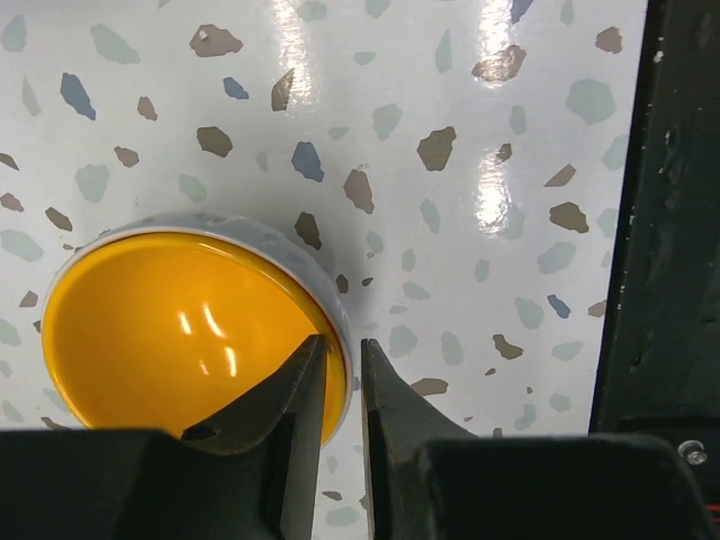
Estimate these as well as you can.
<question>Are the camera and point [529, 204] separated by more than 8 cm?
[A] No [B] Yes</question>
<answer>[B]</answer>
<question>how far away is point [144, 38] from the camera in this shot
[A] 8.3 cm [B] 12.1 cm [C] 17.6 cm [D] 5.7 cm</question>
<answer>[C]</answer>
<question>In three-dimensional space, how far apart are point [87, 197] and point [529, 204]?
[A] 20.6 cm [B] 10.7 cm [C] 39.6 cm [D] 76.3 cm</question>
<answer>[A]</answer>
<question>Is it the case that point [309, 54] lies farther from the camera than point [609, 322]?
[A] Yes [B] No</question>
<answer>[B]</answer>
<question>So how far is point [144, 38] from point [45, 53]?
[A] 1.0 cm [B] 2.1 cm [C] 4.4 cm [D] 0.5 cm</question>
<answer>[C]</answer>
